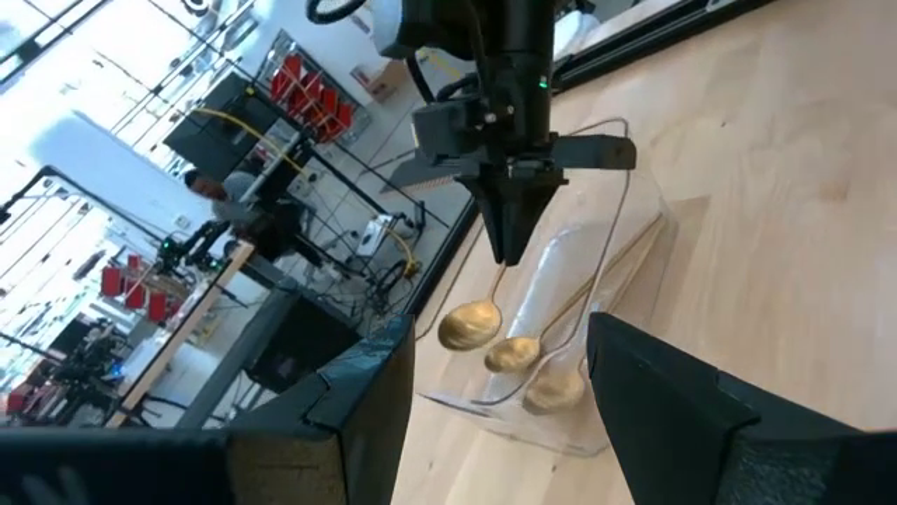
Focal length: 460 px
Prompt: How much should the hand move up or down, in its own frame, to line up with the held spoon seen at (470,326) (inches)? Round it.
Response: 4 down

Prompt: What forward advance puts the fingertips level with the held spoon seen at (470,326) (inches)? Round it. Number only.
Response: 8

